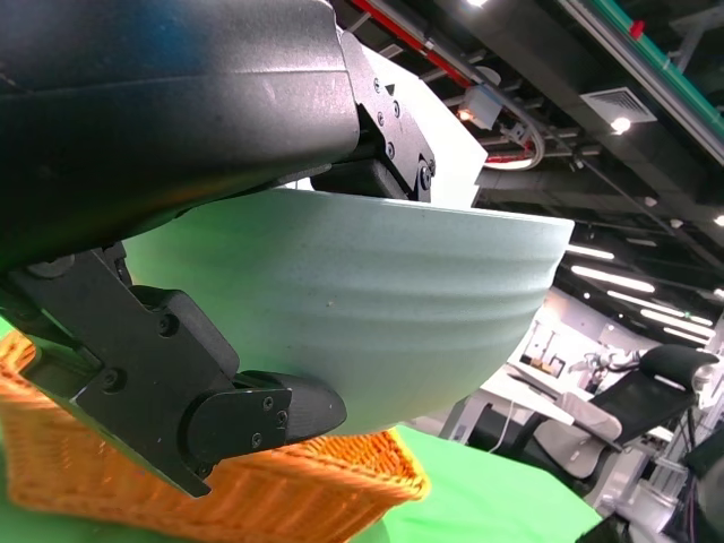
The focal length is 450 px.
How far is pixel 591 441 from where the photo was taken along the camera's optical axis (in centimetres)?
166.1

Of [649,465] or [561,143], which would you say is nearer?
[649,465]

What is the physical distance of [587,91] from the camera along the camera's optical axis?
3538 millimetres

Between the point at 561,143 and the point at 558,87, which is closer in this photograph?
the point at 558,87

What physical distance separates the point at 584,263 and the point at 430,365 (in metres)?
5.91

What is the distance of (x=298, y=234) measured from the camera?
10.0 centimetres

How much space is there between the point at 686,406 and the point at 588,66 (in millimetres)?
2826

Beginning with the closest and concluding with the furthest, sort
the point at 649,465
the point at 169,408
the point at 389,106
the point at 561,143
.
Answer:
the point at 169,408 < the point at 389,106 < the point at 649,465 < the point at 561,143

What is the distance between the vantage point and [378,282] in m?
0.10

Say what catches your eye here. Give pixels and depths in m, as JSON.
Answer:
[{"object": "basket", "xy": [225, 485], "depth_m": 0.269}]

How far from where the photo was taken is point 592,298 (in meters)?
5.57

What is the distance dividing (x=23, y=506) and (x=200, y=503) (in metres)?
0.10

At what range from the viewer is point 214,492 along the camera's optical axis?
0.27 metres

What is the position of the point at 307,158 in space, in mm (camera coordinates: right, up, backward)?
(-10, 18, -72)

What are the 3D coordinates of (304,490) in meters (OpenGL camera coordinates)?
(-0.041, -0.139, -0.282)

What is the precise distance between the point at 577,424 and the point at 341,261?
1808 millimetres

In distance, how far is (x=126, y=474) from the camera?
260 mm

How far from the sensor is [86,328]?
0.06 meters
